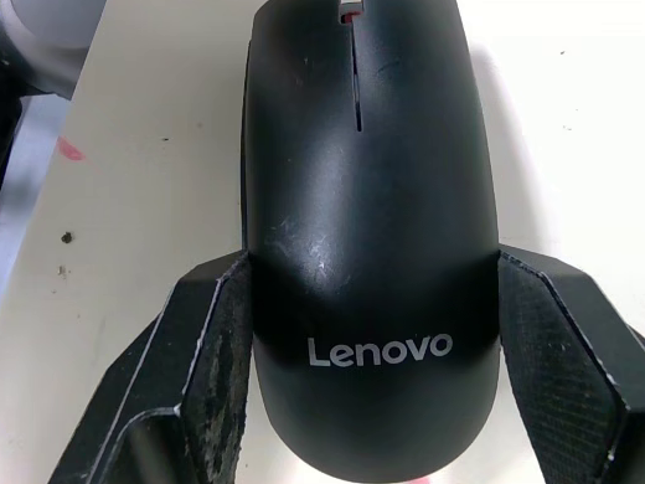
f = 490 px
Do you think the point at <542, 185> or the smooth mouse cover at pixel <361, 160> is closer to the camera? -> smooth mouse cover at pixel <361, 160>
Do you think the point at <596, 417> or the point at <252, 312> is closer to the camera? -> point at <596, 417>
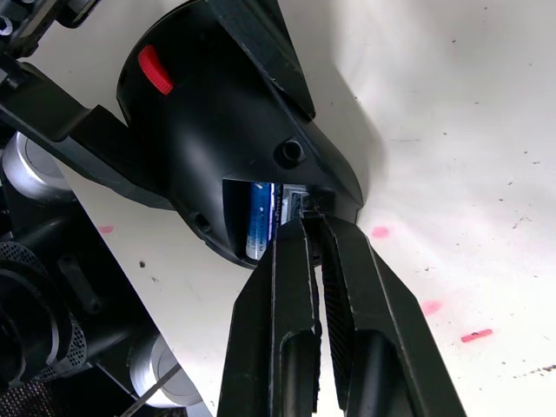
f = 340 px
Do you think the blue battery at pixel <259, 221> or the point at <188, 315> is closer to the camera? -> blue battery at pixel <259, 221>
